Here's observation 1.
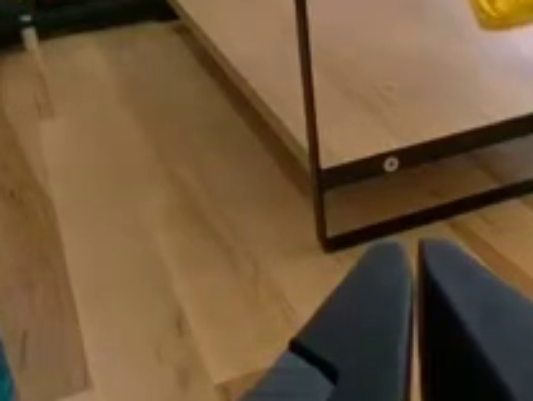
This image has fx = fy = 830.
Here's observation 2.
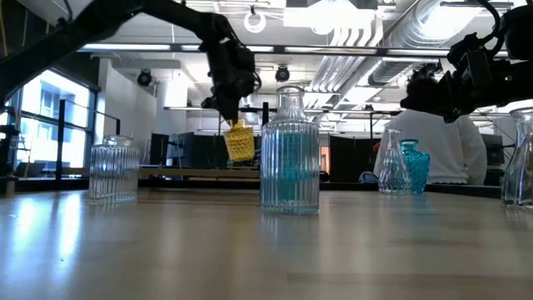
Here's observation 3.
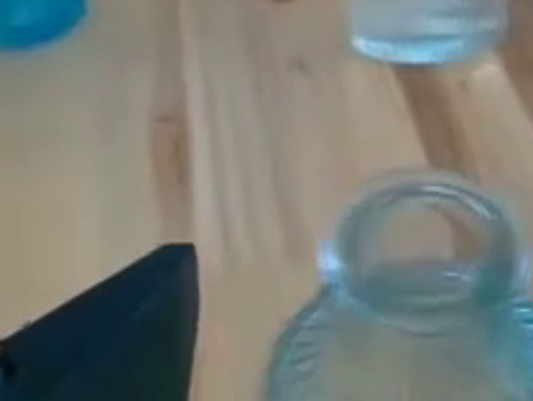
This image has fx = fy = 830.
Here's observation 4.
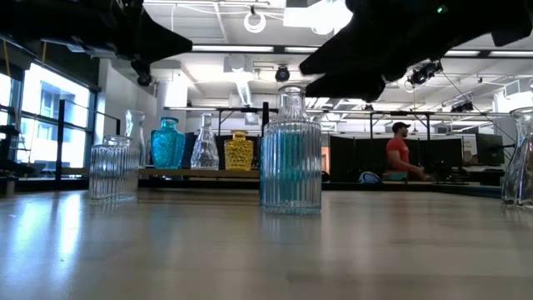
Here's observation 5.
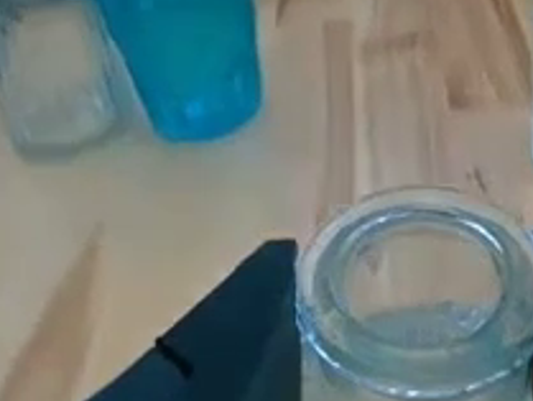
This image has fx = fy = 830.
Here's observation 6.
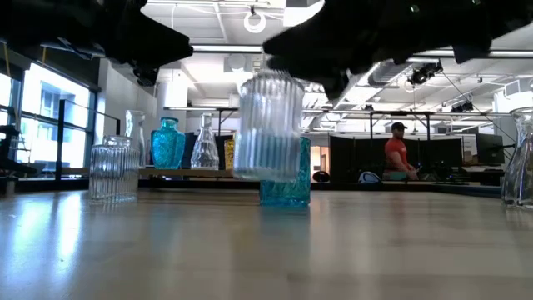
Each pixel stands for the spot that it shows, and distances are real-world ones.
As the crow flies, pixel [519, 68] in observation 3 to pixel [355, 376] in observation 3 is 242 millimetres.
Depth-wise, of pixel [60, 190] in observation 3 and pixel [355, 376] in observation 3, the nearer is pixel [355, 376] in observation 3.
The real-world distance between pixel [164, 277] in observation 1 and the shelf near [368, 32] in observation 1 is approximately 222 millimetres.
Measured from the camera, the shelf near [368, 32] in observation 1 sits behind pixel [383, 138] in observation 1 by 127 millimetres.
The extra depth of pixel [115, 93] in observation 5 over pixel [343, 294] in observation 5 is 306 millimetres.
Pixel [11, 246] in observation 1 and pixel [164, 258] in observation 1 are 84 millimetres apart.
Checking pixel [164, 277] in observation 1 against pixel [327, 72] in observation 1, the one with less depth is pixel [164, 277] in observation 1.
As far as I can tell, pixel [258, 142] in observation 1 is 509 millimetres from the camera.
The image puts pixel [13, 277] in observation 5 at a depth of 337 millimetres.
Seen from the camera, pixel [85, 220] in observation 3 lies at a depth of 308 millimetres.
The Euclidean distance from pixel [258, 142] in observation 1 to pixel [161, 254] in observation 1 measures 122 millimetres.
